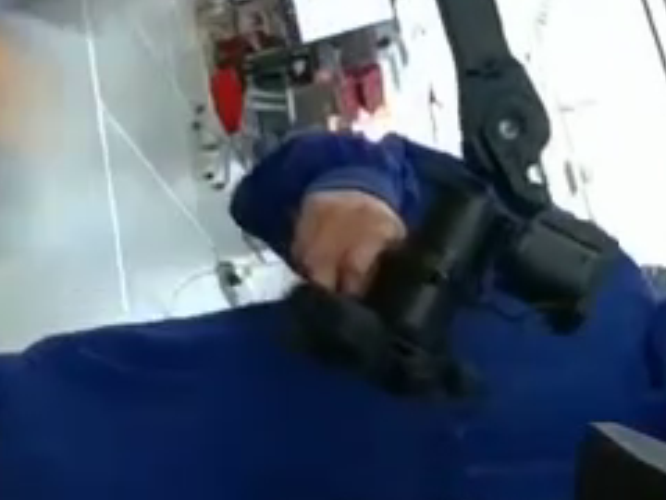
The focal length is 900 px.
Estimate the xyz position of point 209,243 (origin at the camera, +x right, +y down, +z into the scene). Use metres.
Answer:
(-0.784, -0.041, 5.588)

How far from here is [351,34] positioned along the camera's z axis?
5.79m

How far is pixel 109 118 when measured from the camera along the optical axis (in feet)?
14.15

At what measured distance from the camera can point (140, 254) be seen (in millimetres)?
4337

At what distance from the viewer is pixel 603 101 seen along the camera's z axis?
4236mm

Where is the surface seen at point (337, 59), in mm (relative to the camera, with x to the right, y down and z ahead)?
(2, -1211, 5907)

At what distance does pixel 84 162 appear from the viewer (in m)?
3.83

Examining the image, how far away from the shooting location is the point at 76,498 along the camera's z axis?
69.3cm

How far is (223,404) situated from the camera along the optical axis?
70.9 cm

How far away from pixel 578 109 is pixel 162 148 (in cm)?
222.0

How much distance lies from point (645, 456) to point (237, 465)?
2.038ft

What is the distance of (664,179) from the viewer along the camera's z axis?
13.400 feet

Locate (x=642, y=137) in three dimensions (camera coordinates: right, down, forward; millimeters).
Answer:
(1311, -477, 4137)

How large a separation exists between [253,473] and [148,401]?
0.355 feet

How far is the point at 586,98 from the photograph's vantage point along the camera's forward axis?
429.0 cm
